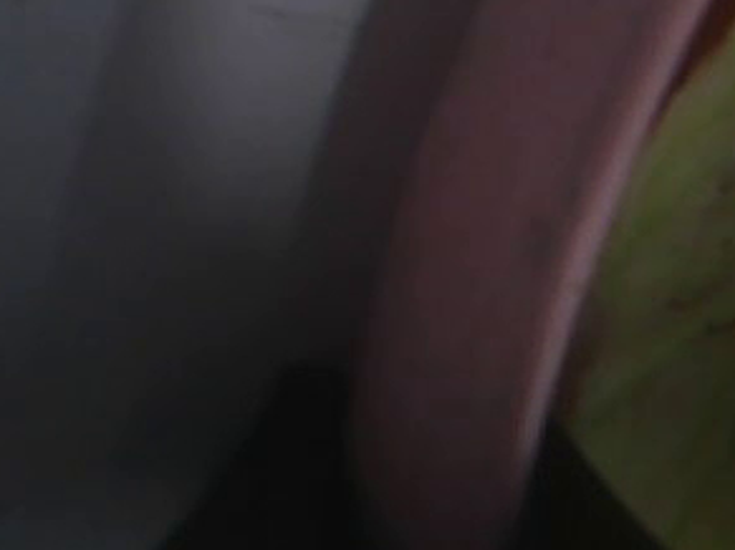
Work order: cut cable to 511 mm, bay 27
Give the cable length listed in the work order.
511 mm
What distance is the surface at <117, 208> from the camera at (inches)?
4.4
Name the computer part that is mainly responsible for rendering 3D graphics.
The graphics card (GPU)
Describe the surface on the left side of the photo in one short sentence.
It is a plain, smooth-looking grey surface that gets darker toward the bottom.
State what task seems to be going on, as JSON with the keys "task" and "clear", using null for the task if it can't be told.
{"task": null, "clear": false}
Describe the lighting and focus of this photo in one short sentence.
The photo is dim and blurry, with little sharp detail.
